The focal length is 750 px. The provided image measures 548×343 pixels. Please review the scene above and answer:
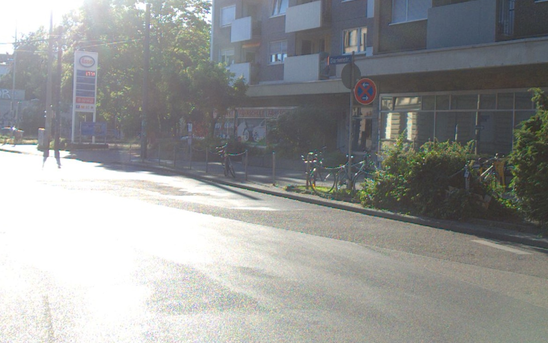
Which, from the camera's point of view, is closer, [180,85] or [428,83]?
[428,83]

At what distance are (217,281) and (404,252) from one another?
3314 mm

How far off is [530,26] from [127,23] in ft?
159

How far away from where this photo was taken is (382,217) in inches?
586

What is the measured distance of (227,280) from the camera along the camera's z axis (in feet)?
26.0

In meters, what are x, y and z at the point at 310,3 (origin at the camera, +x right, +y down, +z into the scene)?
(2.01, -8.70, 40.81)

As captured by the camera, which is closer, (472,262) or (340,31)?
(472,262)

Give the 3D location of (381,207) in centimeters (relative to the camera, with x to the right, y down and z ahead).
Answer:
(231, 73, 1613)

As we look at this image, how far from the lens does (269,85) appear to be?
4316 cm

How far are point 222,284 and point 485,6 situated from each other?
57.6ft

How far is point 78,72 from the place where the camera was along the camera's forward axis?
59280mm

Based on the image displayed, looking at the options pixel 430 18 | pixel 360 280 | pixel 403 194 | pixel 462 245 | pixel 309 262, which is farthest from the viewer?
pixel 430 18

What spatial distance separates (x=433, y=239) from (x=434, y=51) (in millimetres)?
13054

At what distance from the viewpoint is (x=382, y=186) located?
53.9 ft

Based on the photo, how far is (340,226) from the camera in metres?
13.1

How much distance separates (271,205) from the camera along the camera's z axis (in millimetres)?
17064

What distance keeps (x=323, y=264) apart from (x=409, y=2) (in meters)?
19.8

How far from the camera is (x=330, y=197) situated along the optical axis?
60.4ft

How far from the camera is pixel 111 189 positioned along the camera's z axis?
19836mm

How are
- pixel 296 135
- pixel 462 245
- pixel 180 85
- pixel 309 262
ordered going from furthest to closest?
1. pixel 180 85
2. pixel 296 135
3. pixel 462 245
4. pixel 309 262

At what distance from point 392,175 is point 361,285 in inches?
336

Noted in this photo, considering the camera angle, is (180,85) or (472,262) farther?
(180,85)

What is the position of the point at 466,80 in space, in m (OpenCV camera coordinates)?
(6.32, -2.84, 24.47)
